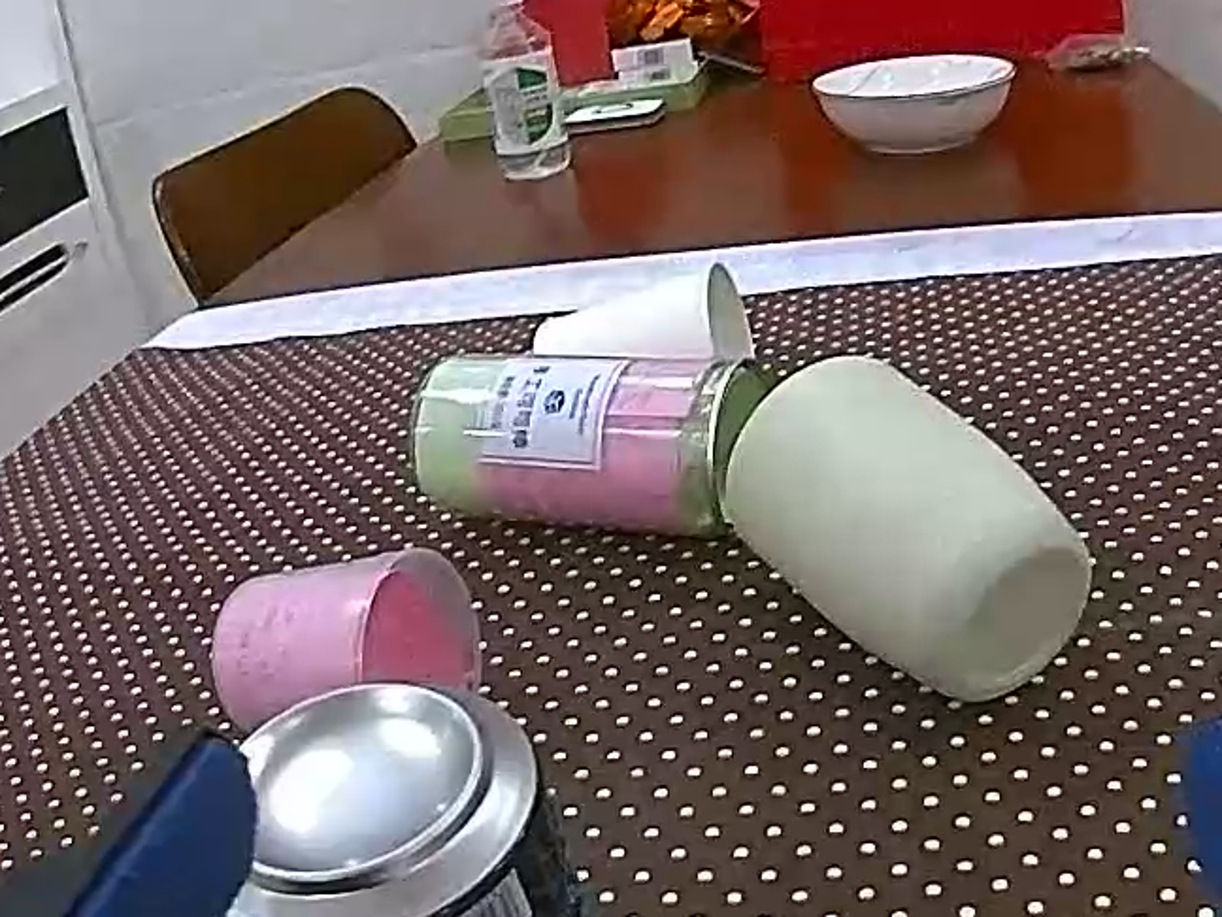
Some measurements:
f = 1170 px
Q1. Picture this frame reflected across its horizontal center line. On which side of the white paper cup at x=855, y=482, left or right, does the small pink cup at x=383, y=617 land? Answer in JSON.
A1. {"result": "left"}

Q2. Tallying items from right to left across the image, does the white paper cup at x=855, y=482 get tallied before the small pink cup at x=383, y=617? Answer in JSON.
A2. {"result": "yes"}

